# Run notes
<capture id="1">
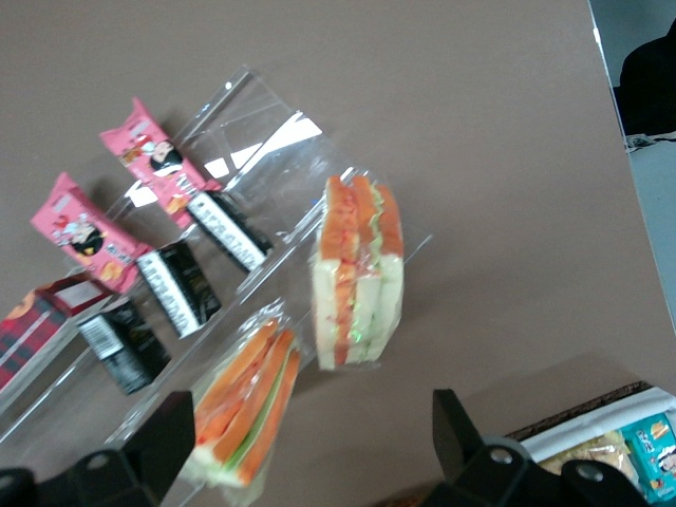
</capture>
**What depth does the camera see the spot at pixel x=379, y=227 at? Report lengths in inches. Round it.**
10

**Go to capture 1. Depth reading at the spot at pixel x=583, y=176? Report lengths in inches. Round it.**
19

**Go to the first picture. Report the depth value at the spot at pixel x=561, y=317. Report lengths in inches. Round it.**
19

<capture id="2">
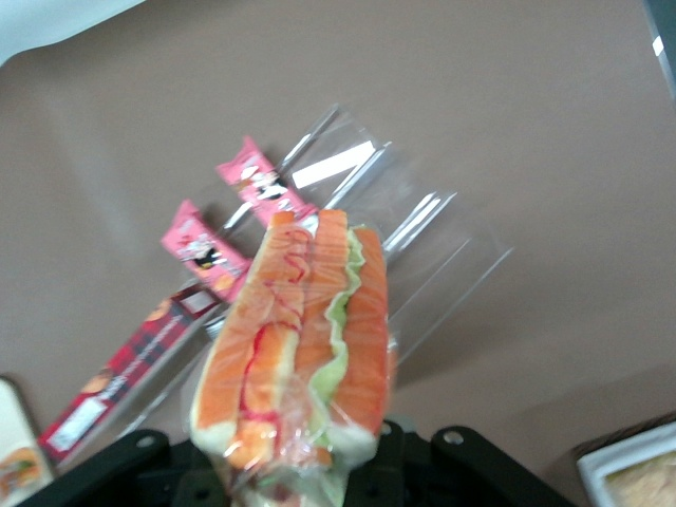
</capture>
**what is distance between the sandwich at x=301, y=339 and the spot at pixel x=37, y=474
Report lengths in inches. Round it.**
27

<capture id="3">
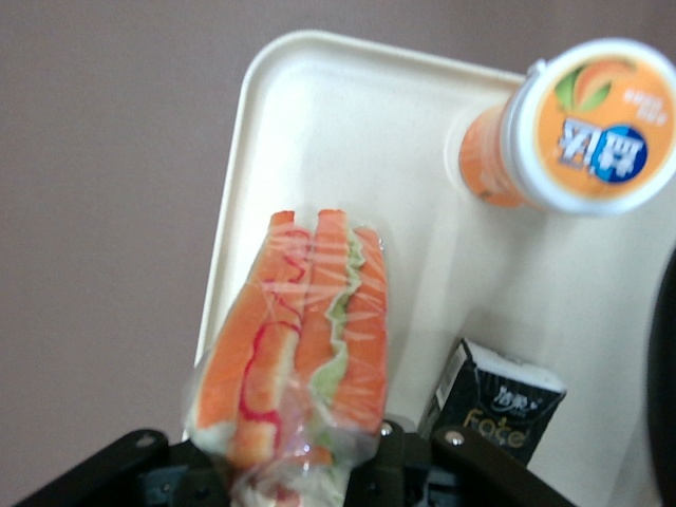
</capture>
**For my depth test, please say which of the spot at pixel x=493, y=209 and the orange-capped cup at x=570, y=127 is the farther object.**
spot at pixel x=493, y=209

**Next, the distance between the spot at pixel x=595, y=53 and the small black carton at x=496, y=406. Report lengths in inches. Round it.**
6

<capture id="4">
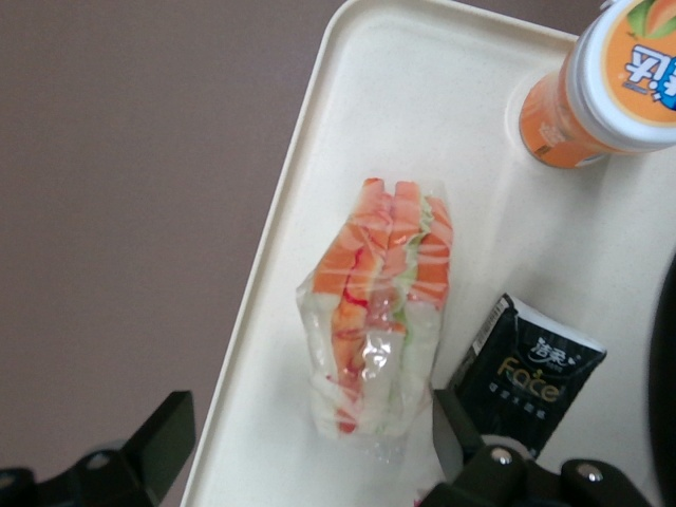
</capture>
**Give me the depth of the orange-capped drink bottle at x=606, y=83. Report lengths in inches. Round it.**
5

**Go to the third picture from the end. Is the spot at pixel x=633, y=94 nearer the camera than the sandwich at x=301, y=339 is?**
no

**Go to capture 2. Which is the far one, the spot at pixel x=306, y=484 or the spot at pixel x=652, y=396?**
spot at pixel x=652, y=396

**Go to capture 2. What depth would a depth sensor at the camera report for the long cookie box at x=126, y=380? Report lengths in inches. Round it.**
17

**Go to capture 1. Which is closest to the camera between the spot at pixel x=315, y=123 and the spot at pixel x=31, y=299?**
spot at pixel x=31, y=299

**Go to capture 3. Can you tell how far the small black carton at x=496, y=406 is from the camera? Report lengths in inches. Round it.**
8

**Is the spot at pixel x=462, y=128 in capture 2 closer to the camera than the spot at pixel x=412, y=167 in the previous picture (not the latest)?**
no

